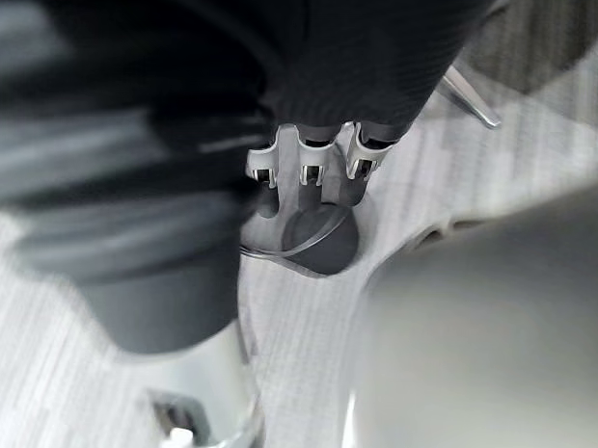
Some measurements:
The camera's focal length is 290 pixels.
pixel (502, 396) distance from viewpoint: 11.3 centimetres
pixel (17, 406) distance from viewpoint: 80.7 centimetres
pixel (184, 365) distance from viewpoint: 6.6 centimetres
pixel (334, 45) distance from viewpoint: 5.8 centimetres
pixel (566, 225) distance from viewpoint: 13.8 centimetres
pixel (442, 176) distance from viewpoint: 59.9 centimetres
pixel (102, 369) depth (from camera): 73.9 centimetres
